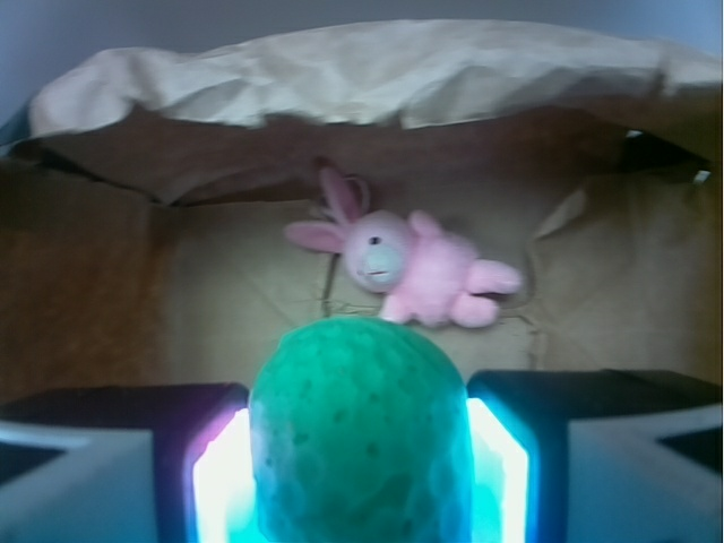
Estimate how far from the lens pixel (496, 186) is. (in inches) 7.3 inches
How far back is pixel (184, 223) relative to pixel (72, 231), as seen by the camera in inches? 2.2 inches
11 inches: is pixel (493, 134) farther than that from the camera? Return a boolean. false
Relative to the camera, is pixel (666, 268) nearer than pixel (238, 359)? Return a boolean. true
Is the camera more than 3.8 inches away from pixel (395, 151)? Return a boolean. true
